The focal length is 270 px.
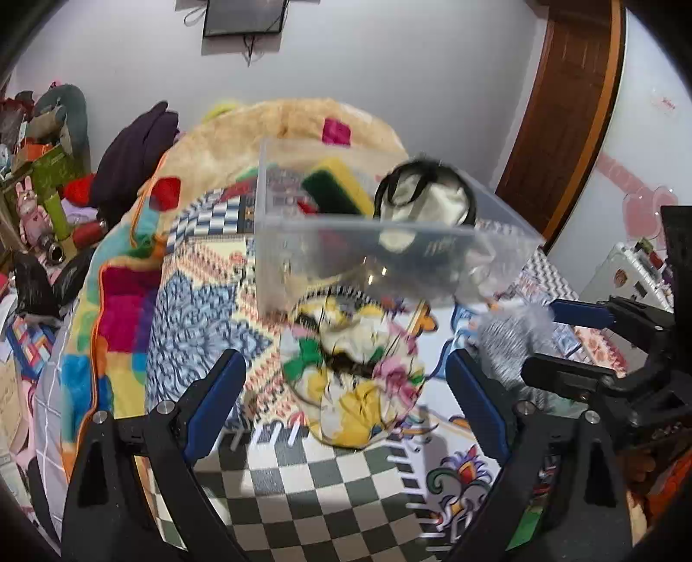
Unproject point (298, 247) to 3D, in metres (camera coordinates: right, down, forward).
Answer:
(-0.026, -0.017, 0.142)

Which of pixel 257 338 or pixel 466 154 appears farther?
pixel 466 154

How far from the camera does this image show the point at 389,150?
29.06 inches

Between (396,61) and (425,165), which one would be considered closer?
(425,165)

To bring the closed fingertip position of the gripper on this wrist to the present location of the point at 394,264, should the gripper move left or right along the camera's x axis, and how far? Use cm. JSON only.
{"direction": "right", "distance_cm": 3.3}

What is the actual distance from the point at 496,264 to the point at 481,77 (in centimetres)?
199.1

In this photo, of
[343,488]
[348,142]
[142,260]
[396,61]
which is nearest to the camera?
[343,488]

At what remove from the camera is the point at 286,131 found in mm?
599

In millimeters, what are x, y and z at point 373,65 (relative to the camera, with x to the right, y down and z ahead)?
(158, -1235, 1167)

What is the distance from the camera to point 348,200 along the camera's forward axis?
0.203 metres

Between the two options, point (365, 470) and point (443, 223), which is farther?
point (443, 223)

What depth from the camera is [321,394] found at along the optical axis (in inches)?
5.07

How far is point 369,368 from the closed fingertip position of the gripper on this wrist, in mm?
28

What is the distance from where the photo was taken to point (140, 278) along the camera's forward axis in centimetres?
32.1

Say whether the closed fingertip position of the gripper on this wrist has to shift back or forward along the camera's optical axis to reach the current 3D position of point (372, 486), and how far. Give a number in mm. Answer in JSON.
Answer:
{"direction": "back", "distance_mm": 24}

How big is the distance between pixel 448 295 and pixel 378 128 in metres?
0.708

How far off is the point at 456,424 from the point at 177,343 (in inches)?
7.26

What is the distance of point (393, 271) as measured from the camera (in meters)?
0.181

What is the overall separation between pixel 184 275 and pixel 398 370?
173 millimetres

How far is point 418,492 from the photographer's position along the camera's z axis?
0.105 metres

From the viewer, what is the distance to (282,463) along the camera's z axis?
0.354ft

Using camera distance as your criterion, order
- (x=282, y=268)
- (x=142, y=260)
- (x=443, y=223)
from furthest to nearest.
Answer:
(x=142, y=260) > (x=443, y=223) > (x=282, y=268)

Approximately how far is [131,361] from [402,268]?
1.141ft

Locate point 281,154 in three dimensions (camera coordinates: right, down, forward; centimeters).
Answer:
(-15.3, -29.3, 56.1)

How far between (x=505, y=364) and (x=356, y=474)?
106 millimetres

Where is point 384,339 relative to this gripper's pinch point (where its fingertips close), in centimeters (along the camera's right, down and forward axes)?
(2.2, 0.0, 2.2)

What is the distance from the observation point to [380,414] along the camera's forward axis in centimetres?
12.5
